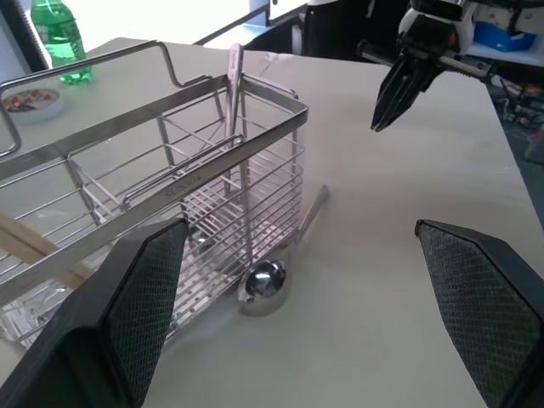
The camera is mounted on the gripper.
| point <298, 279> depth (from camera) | 288 millimeters. |
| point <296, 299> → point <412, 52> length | 237 millimeters. |
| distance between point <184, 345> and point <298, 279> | 105 millimeters. |
